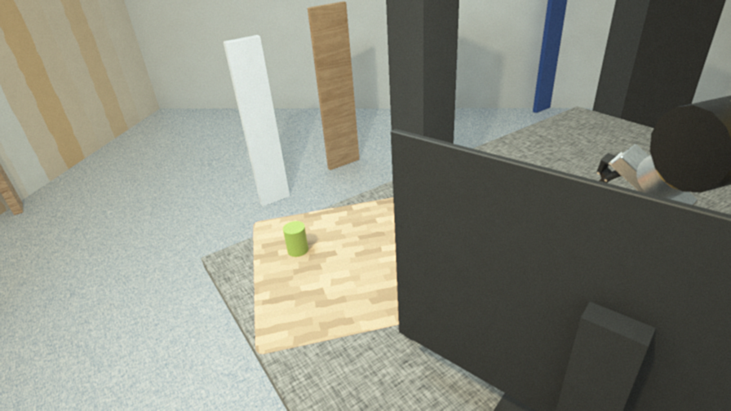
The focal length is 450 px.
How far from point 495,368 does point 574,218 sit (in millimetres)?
252

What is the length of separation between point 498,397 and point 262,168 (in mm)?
2364

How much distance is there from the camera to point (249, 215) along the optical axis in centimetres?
285.1

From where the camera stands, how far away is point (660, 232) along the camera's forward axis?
1.173 feet

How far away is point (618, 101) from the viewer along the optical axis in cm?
185.5

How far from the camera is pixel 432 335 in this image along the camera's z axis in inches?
24.24

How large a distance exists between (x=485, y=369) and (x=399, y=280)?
15.5 centimetres

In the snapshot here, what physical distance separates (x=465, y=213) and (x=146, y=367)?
1889 mm

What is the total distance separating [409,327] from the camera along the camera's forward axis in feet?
2.107

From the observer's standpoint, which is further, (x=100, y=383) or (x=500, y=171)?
(x=100, y=383)

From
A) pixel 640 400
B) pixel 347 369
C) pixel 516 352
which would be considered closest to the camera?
pixel 640 400

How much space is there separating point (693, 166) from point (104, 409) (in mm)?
2039

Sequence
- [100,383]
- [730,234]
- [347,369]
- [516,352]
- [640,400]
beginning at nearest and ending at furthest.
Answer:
1. [730,234]
2. [640,400]
3. [516,352]
4. [347,369]
5. [100,383]

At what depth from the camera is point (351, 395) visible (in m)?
0.675

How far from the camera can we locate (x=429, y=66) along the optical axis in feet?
7.106

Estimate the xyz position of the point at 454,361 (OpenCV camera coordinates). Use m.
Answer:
(0.121, 0.211, 0.610)

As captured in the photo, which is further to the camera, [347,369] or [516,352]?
[347,369]

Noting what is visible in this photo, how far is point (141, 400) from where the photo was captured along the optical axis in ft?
5.823

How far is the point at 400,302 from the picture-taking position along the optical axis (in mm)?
628

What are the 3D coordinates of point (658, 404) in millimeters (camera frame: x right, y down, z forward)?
(280, 189, 431)

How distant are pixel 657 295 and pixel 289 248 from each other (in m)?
0.703

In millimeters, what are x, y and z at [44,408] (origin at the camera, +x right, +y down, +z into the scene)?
(-1259, 798, 1774)
